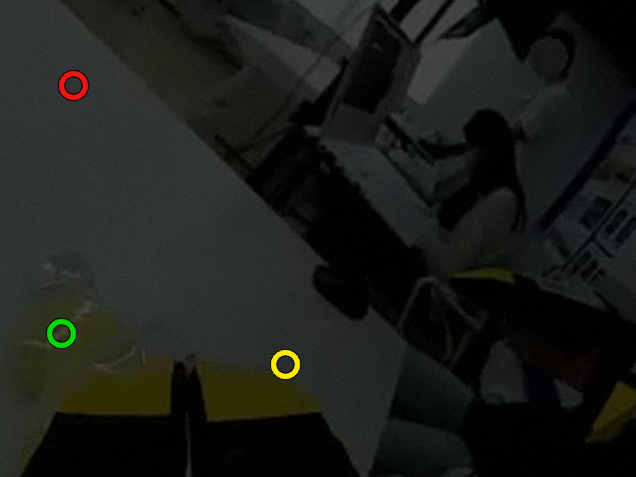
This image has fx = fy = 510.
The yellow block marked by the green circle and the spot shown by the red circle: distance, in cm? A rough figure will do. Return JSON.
{"value_cm": 45}
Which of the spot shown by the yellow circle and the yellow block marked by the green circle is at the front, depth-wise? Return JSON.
{"value": "yellow block marked by the green circle"}
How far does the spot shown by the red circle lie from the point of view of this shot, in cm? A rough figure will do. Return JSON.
{"value_cm": 60}
